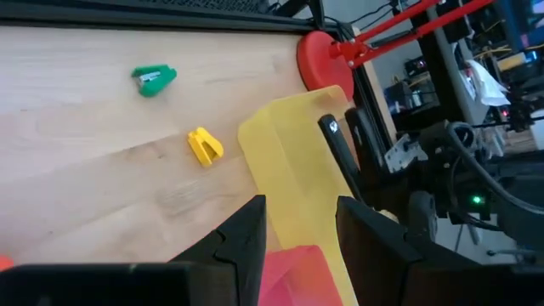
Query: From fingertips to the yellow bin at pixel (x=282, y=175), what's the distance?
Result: Around 19.9 centimetres to the yellow bin at pixel (x=282, y=175).
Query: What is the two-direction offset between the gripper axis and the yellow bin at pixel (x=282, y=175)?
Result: In gripper coordinates, pointing the fingers straight at the yellow bin at pixel (x=282, y=175) calls for a shift of 0.1 centimetres left and 7.1 centimetres down.
